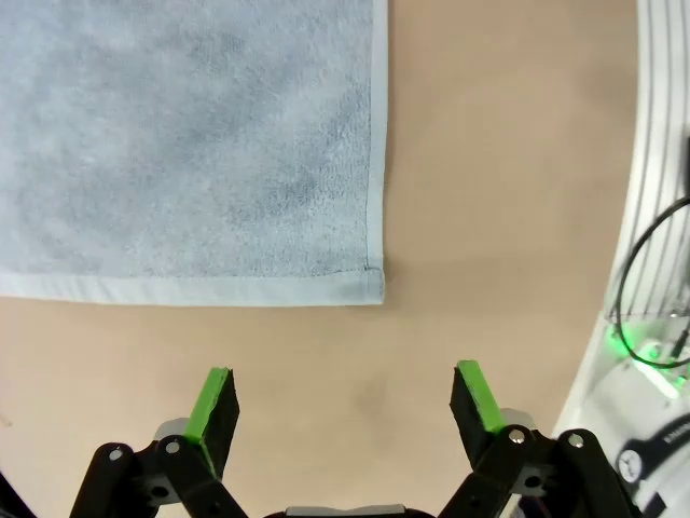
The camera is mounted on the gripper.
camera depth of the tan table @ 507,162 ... 17cm
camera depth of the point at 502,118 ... 17cm
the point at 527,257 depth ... 19cm
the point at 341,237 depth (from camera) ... 19cm
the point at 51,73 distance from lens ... 15cm
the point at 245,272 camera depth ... 20cm
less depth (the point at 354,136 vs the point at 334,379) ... The point at 354,136
